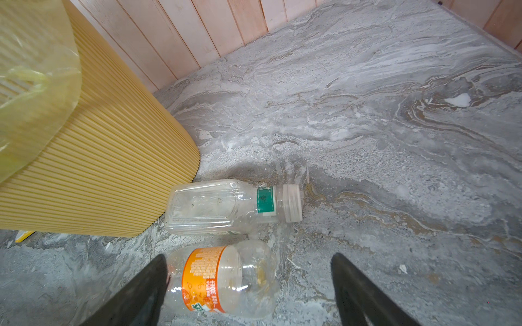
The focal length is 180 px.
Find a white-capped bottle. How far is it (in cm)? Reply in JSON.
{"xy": [220, 206], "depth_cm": 21.0}
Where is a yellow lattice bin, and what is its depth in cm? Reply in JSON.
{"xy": [95, 186], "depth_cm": 21.1}
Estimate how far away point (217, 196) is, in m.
0.215
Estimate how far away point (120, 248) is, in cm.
31.8
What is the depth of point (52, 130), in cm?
15.3
